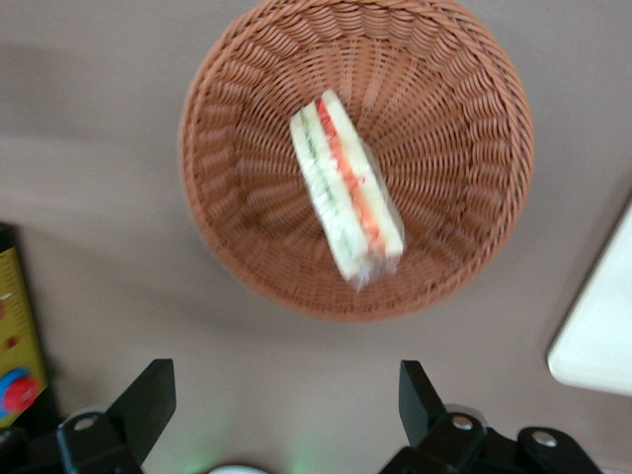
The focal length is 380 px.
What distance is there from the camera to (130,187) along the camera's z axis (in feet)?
1.329

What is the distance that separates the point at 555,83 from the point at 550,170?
0.076 meters

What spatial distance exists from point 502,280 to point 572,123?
16.6cm

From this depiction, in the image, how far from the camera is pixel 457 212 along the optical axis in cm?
36.5

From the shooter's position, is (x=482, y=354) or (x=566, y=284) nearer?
(x=566, y=284)

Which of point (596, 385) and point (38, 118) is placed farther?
point (596, 385)

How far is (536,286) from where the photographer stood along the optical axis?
40.8 cm

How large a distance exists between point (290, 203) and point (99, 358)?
369 mm

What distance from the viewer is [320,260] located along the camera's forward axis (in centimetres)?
40.7

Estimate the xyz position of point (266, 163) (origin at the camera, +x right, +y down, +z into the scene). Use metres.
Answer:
(-0.050, -0.075, 0.365)

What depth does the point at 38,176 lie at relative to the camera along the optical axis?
0.410m

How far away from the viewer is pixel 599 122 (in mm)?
330

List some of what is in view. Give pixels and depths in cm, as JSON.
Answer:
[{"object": "sandwich", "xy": [347, 189], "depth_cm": 28.6}, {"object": "basket", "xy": [434, 163], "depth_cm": 35.0}]

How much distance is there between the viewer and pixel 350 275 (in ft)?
0.906

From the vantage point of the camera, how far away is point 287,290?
0.391m

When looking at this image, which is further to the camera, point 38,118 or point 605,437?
point 605,437

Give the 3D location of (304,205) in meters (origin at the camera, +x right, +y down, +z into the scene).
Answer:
(-0.014, -0.037, 0.386)

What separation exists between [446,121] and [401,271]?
0.149 m
